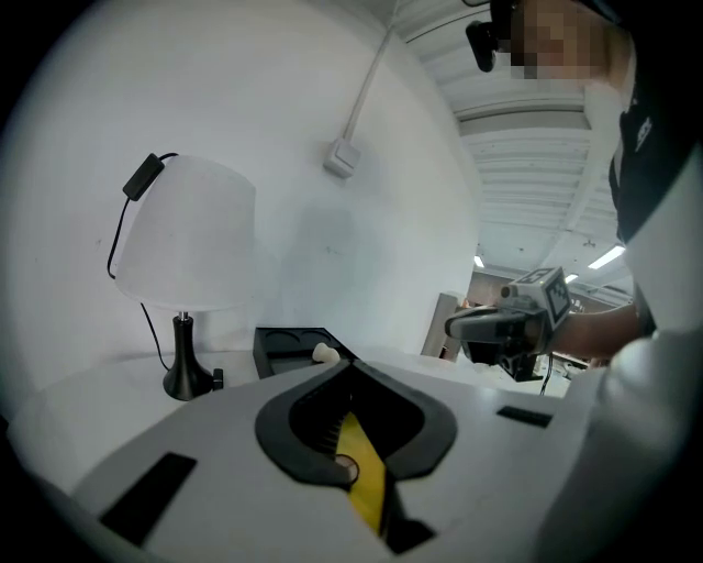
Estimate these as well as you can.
Can you tell how far the spot at (452, 242) is from the camera?
Answer:
1095mm
Depth to the spot at (248, 235), please.
Answer:
214mm
Please report the distance between the lens and the spot at (430, 307).
Answer:
1032mm
Is the spot at (278, 162) more remote from the camera than the spot at (479, 170)? True or false?
Answer:
false
